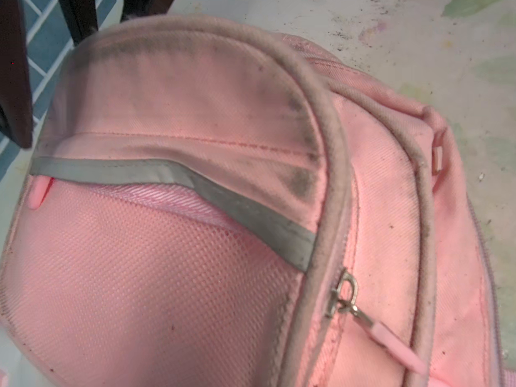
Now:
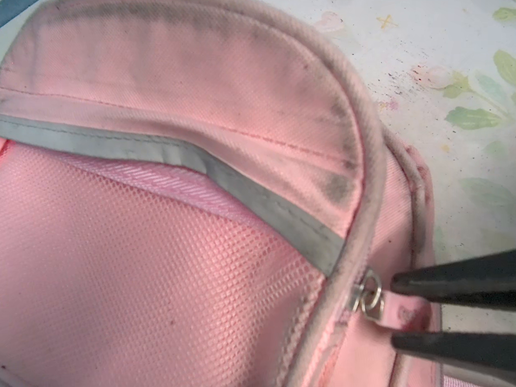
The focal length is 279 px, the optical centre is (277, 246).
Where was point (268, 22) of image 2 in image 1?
moved
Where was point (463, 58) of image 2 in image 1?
out of view
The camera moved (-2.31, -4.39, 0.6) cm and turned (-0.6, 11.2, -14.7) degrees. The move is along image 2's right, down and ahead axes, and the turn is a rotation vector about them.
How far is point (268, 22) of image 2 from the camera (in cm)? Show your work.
Match in image 1: it moved, so can't triangulate
Estimated depth ≈ 7.6 cm
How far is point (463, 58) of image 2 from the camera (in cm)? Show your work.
Match in image 1: out of view, so can't triangulate
Estimated depth ≈ 30.7 cm
